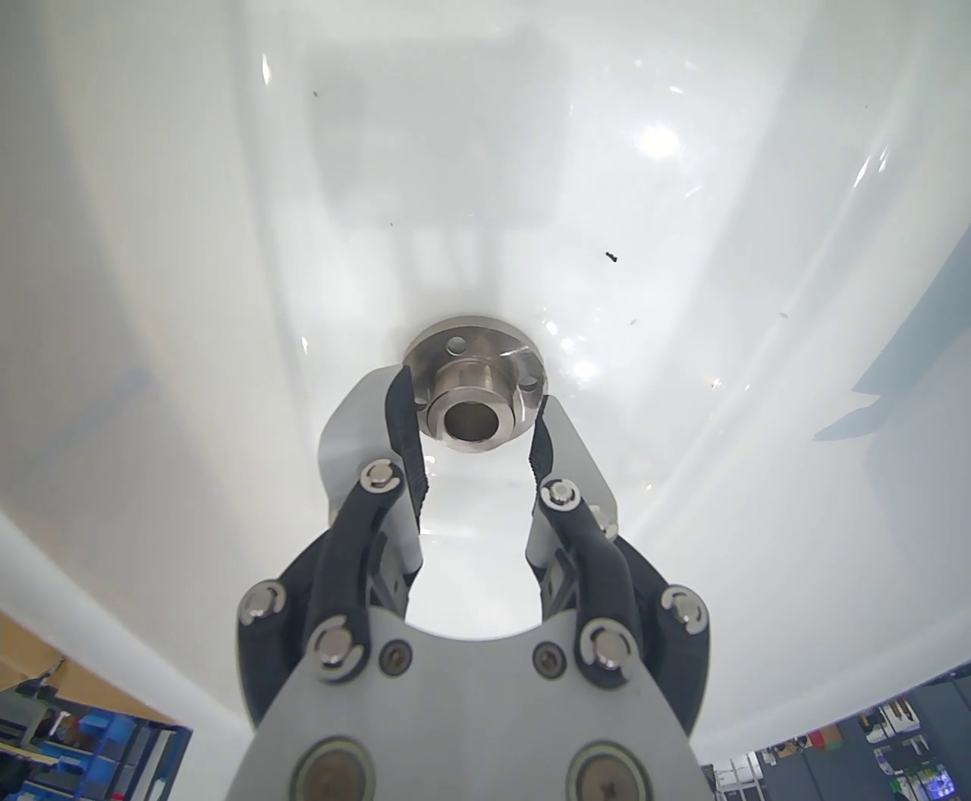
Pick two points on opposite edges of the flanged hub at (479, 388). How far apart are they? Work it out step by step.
Actual size ≈ 4.9 cm
Opposite edges: (462, 316), (494, 448)
Size in pixels = √((494 - 462)² + (448 - 316)²) = 136 px
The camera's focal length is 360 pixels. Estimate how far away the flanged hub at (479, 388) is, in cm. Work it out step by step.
Depth = focal length · actual size / size in pixels = 360 · 4.9 / 136 = 13.0 cm
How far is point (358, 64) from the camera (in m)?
0.085
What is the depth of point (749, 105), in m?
0.089
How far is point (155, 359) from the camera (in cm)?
13.8
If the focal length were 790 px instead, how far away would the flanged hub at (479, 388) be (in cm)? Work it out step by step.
Depth = focal length · actual size / size in pixels = 790 · 4.9 / 136 = 28.5 cm
